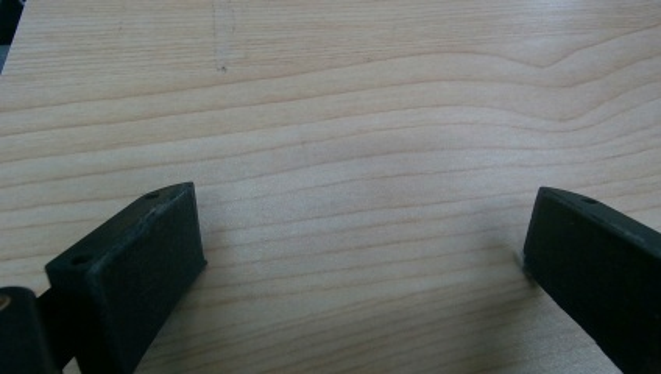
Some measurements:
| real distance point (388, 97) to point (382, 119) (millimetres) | 10 |
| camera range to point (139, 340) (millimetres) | 63 |
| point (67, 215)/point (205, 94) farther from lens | point (205, 94) |
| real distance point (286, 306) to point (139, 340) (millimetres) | 37 |
